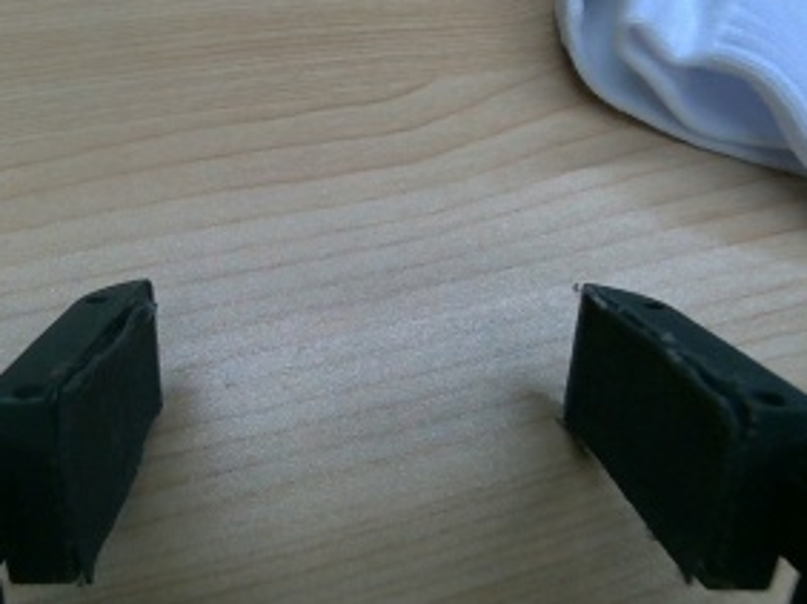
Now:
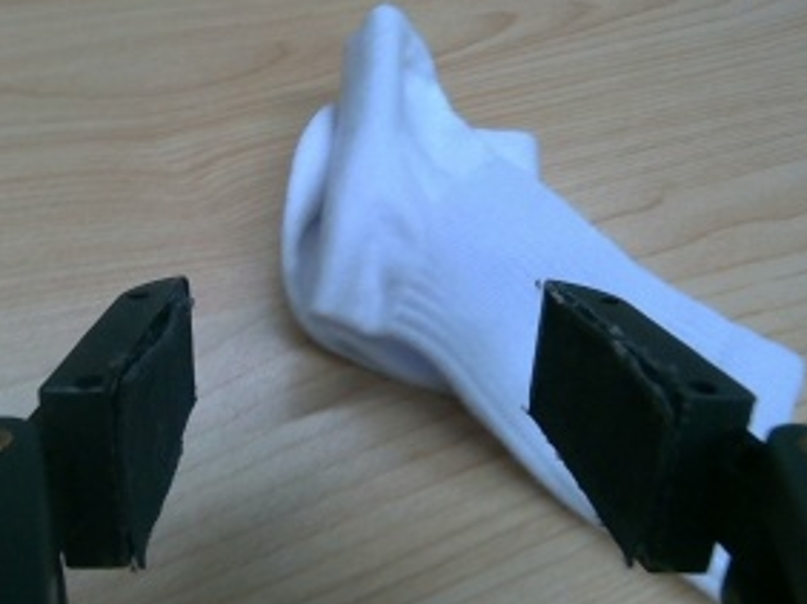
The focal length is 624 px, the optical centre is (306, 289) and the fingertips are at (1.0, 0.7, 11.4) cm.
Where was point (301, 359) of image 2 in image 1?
[575, 118]
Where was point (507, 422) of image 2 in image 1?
out of view
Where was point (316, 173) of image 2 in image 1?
out of view
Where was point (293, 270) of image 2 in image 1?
[579, 16]
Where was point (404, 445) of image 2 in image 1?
[691, 205]
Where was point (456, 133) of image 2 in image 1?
out of view
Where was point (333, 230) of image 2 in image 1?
out of view
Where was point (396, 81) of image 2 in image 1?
out of view
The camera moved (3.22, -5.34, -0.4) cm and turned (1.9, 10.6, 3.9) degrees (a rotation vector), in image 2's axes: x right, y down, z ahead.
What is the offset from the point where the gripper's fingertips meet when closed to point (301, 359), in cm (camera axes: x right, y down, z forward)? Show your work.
Same point in image 1: (575, 118)
Lens distortion: small
With the camera's turn undone = (575, 118) rotated by (-1.9, -10.6, -3.9) degrees = (435, 136)
Disparity in y = 136 - 359 = -223 px
Pixels from centre = 136 - 289 = -153 px
Depth = (focal length · move down - pixels from centre · move ahead) / disparity = (624 · (-5.34) - (-153) · (-0.4)) / (-223) = (-3332.16 - 61.2) / (-223) = -3393.36 / (-223) = 15.2 cm
Right of the camera = (x - centre x) · depth / focal length = (301 - 306) · 15.2 / 624 = -0.1 cm
Down from the camera = (y - centre y) · depth / focal length = (359 - 289) · 15.2 / 624 = 1.7 cm
Offset = (right, down, depth) - fingertips = (-0.1, 1.7, 15.2) - (1.0, 0.7, 11.4) = (-1.1, 1.0, 3.8) cm
Is that point where the fingertips would close? no
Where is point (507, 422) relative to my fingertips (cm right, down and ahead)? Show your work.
Same point in image 1: out of view, so can't triangulate
Depth ≈ 13.3 cm
Right of the camera = (x - centre x) · depth / focal length = (507 - 306) · 13.3 / 624 = 4.3 cm
Down from the camera = (y - centre y) · depth / focal length = (422 - 289) · 13.3 / 624 = 2.8 cm
Offset = (right, down, depth) - fingertips = (4.3, 2.8, 13.3) - (1.0, 0.7, 11.4) = (3.3, 2.1, 1.9) cm
Is that point where the fingertips would close? no
